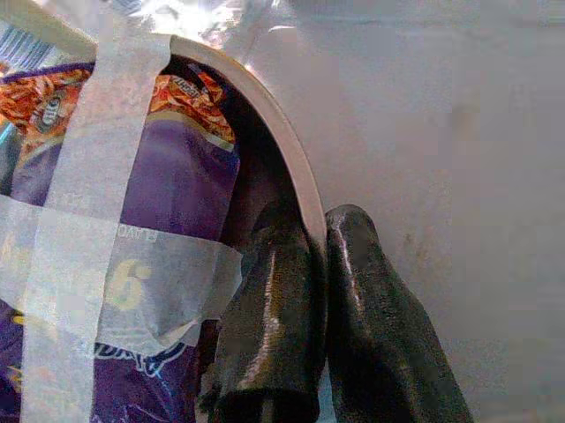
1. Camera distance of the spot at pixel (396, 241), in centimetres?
10 centimetres
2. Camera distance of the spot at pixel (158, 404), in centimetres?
9 centimetres
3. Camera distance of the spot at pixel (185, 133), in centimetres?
10 centimetres
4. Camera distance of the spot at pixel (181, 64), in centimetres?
11 centimetres
